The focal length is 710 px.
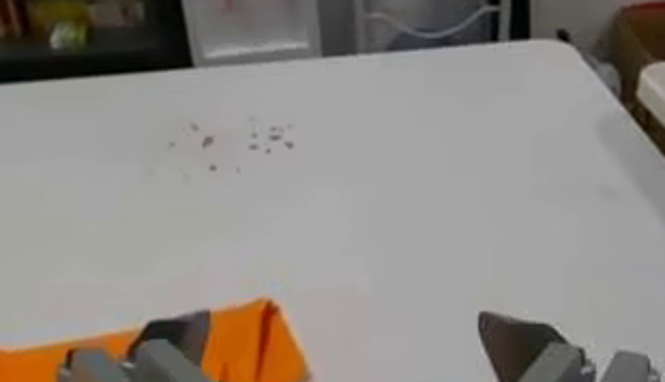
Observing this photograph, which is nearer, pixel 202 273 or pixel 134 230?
pixel 202 273

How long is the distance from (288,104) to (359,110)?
0.066 meters

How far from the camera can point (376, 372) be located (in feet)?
1.199

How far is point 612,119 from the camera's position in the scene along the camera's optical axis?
559 mm

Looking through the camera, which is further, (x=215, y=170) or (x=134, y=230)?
(x=215, y=170)

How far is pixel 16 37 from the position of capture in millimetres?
1791

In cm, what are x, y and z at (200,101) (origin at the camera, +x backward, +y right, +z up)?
(-64.2, -12.1, 8.1)

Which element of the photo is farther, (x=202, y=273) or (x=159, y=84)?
(x=159, y=84)

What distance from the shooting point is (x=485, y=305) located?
40.0 centimetres

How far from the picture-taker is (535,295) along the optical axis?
403 millimetres

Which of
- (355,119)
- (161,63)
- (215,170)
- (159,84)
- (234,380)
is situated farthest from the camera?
(161,63)

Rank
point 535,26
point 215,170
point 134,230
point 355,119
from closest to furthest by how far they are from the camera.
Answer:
point 134,230 → point 215,170 → point 355,119 → point 535,26

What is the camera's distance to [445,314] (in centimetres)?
39.5

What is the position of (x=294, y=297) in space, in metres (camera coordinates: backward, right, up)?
(-0.416, -0.022, -0.062)

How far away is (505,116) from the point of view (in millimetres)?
576

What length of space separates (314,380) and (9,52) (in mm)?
1615

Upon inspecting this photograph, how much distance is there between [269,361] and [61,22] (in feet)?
5.410

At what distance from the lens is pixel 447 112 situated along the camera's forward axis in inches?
23.14

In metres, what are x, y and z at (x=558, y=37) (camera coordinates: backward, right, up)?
(-1.796, 0.571, 0.388)

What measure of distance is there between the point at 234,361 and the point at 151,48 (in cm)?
142.5

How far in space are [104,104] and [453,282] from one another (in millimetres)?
391

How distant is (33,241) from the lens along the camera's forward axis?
482mm

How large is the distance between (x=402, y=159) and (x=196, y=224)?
0.159 metres
